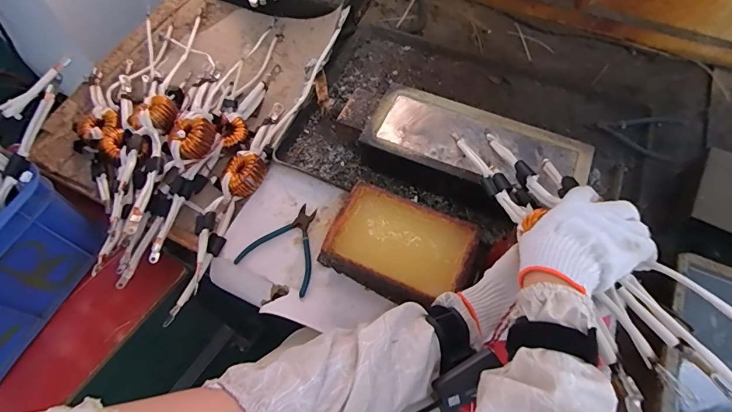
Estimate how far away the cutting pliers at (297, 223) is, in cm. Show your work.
Opposite edges: (233, 263), (316, 210)
Real size parallel to the image plane ≈ 15.7 cm
Size in pixels = √((316 − 233)² + (263 − 210)²) = 98 px
Focal length ≈ 400 px
Distance = focal length × real size / size in pixels = 400 × 15.7 / 98 = 64.1 cm
